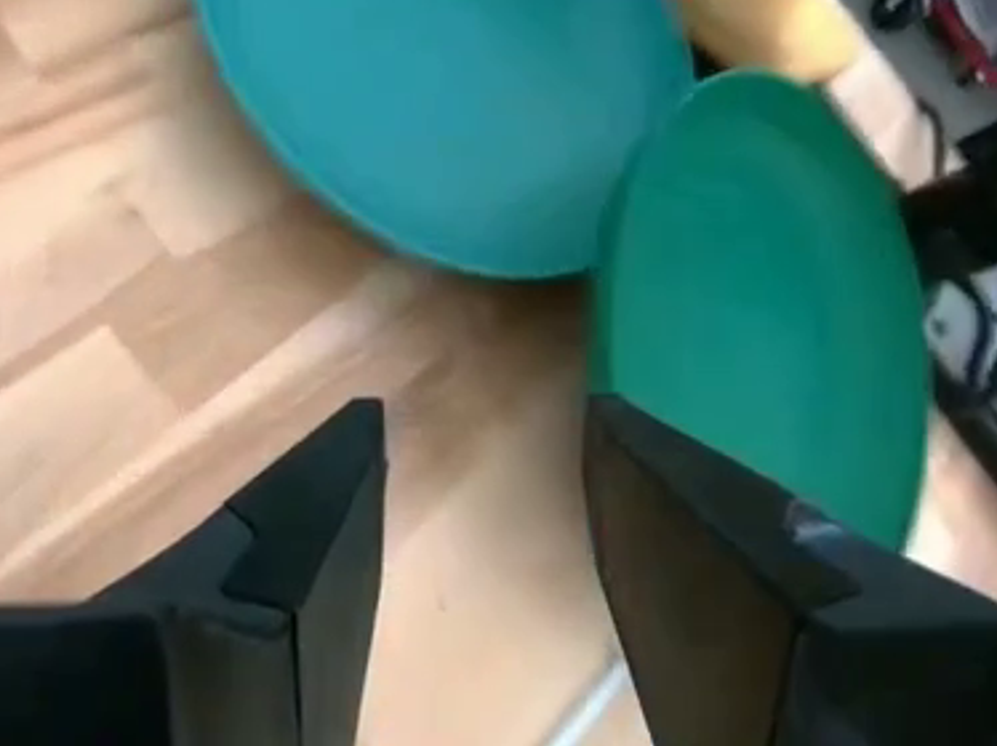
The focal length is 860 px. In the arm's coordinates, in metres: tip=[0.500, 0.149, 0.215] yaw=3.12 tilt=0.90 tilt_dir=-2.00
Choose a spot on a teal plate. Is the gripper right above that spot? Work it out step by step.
Teal plate: at (422, 22)
Spot straight below the gripper: (139, 577)
Offset right in the image ≈ 0.093 m
Offset up in the image ≈ 0.250 m
Image right, in the arm's axes = (cos(yaw), sin(yaw)) = (cos(3.12), sin(3.12)) = (-1.000, 0.022)
Image up, in the arm's axes = (-sin(yaw), cos(yaw)) = (-0.022, -1.000)
Move = offset right × image right + offset up × image up = 0.093 × (-1.000, 0.022) + 0.250 × (-0.022, -1.000) = (-0.099, -0.248) m
Goal = tip + move = (0.500, 0.149) + (-0.099, -0.248) = (0.401, -0.099) m
Length of the move = √((-0.099)² + (-0.248)²) = 0.267 m
Lined up (within 0.02 m)? 0.267 ≥ 0.02, so no
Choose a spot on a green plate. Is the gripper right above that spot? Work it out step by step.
Green plate: at (769, 302)
Spot straight below the gripper: (139, 577)
Offset right in the image ≈ 0.278 m
Offset up in the image ≈ 0.138 m
Image right, in the arm's axes = (cos(yaw), sin(yaw)) = (cos(3.12), sin(3.12)) = (-1.000, 0.022)
Image up, in the arm's axes = (-sin(yaw), cos(yaw)) = (-0.022, -1.000)
Move = offset right × image right + offset up × image up = 0.278 × (-1.000, 0.022) + 0.138 × (-0.022, -1.000) = (-0.281, -0.132) m
Goal = tip + move = (0.500, 0.149) + (-0.281, -0.132) = (0.219, 0.017) m
Length of the move = √((-0.281)² + (-0.132)²) = 0.310 m
Lined up (within 0.02 m)? 0.310 ≥ 0.02, so no
